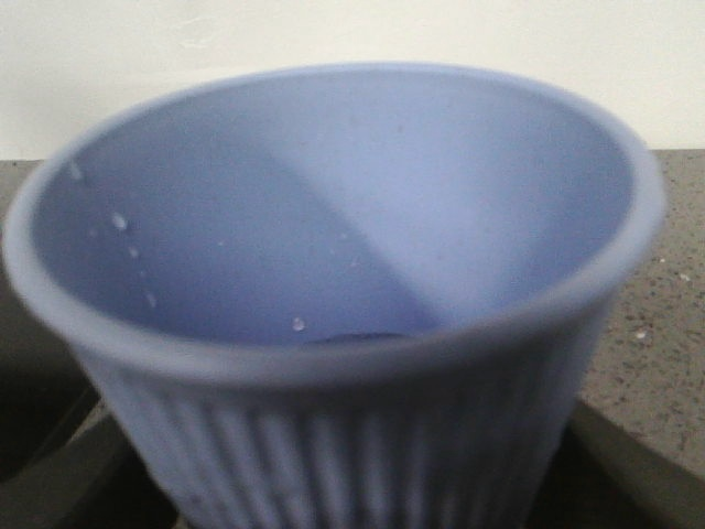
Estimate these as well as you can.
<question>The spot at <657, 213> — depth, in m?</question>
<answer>The camera is 0.07 meters from the spot at <657, 213>.</answer>
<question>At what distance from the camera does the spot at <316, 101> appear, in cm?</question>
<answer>The camera is 11 centimeters from the spot at <316, 101>.</answer>
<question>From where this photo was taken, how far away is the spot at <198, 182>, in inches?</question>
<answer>The spot at <198, 182> sits about 4 inches away.</answer>
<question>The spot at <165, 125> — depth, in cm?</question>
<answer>Roughly 10 centimeters from the viewpoint.</answer>
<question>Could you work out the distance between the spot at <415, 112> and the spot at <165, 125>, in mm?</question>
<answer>roughly 48 millimeters</answer>
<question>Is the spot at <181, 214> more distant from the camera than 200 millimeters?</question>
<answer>No</answer>
